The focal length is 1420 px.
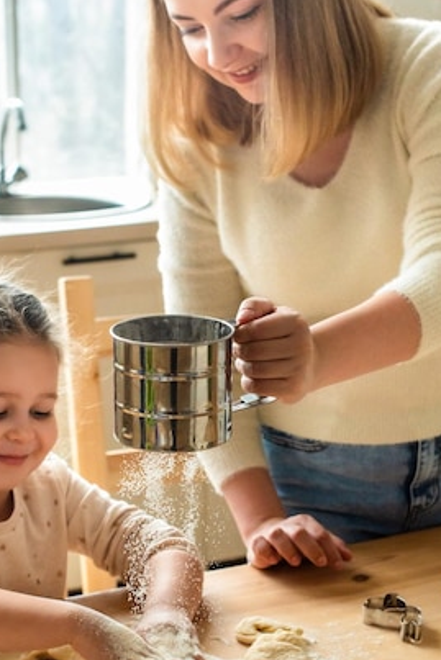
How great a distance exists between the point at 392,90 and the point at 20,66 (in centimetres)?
196

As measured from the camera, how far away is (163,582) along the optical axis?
1.44m

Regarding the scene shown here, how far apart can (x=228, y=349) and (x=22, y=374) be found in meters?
0.34

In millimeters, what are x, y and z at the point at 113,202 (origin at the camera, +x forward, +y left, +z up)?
(3262, 244, 293)

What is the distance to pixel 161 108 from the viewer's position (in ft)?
5.72

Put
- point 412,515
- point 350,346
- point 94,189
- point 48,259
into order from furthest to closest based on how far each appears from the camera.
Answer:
point 94,189 → point 48,259 → point 412,515 → point 350,346

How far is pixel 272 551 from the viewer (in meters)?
1.56

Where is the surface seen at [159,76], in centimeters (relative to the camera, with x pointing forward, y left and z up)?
(174, 7, 31)

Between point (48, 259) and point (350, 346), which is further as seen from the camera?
point (48, 259)

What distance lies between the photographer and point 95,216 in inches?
118

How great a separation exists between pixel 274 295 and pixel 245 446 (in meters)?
0.19

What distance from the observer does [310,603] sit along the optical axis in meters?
1.46

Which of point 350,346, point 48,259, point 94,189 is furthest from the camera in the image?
point 94,189

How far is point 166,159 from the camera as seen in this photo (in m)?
1.76

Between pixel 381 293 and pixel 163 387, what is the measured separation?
1.26 ft

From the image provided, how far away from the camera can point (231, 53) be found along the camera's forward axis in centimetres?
157

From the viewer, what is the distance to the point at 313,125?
1617 millimetres

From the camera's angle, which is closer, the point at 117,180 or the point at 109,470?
the point at 109,470

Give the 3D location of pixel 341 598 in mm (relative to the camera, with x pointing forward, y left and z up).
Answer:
(1470, -126, -279)

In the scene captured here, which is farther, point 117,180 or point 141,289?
point 117,180

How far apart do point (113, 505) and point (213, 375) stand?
0.47 meters

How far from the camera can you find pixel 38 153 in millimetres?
3530

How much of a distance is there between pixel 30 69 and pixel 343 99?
1963 mm
